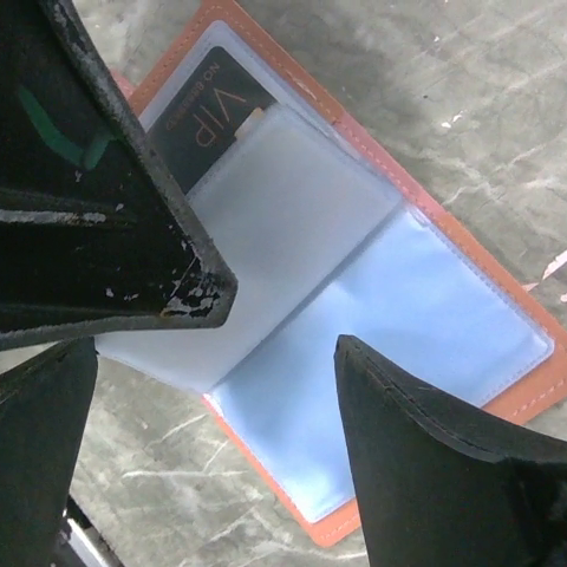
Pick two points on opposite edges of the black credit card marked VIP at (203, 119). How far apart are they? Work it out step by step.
Actual size: about 2.3 cm
Edges: (177, 95), (230, 145)
Apparent size = sqrt((230 - 177)^2 + (145 - 95)^2) = 73 px
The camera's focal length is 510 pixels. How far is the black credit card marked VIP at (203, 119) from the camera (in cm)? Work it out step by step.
Distance from the camera = focal length * actual size / apparent size = 510 * 2.3 / 73 = 16.1 cm
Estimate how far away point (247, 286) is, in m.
0.16
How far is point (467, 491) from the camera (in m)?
0.07
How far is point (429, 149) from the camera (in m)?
0.15
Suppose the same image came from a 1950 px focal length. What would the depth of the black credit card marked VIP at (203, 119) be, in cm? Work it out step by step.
Distance from the camera = focal length * actual size / apparent size = 1950 * 2.3 / 73 = 61.4 cm
